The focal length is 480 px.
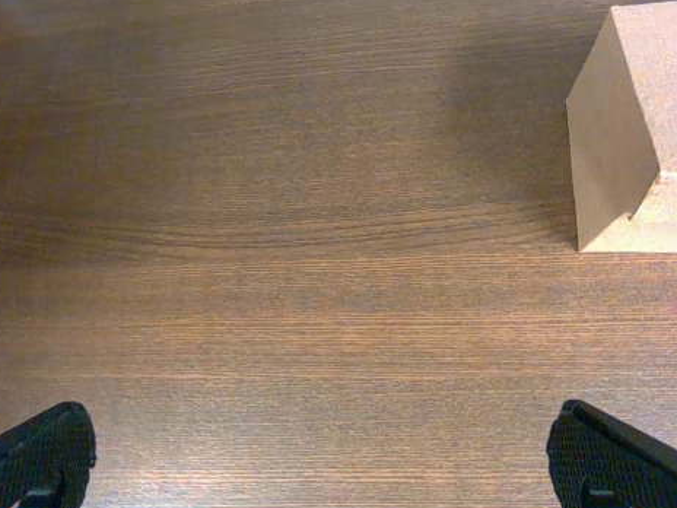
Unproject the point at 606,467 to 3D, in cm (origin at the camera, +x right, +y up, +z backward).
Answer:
(4.4, -3.5, -7.8)

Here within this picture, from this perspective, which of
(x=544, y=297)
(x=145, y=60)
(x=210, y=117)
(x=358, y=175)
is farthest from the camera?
(x=145, y=60)

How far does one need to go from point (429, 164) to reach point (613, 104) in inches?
5.63

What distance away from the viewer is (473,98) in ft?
1.354

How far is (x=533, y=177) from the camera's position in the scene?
384mm

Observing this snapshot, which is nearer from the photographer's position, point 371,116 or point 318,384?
point 318,384

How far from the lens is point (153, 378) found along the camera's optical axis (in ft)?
1.268

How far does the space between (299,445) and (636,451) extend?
1.025 feet

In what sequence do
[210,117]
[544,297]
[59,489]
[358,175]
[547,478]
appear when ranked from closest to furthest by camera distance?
1. [59,489]
2. [547,478]
3. [544,297]
4. [358,175]
5. [210,117]

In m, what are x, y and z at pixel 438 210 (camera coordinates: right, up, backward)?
(0.081, 0.035, -0.388)

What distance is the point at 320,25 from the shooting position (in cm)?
46.4

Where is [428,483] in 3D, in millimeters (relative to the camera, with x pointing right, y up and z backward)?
(63, -161, -332)

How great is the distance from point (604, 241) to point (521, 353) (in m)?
0.098

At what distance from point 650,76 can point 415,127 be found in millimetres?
183

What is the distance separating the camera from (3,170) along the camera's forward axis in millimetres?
479

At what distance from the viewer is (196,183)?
43.5 cm

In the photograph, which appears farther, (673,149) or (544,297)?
(544,297)

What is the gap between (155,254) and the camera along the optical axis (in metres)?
0.420

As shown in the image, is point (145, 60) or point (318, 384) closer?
point (318, 384)

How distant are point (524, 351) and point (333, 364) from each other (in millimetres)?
142

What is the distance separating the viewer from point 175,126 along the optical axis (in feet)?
1.502

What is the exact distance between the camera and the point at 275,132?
436mm

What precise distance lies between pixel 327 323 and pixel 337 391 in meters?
0.053
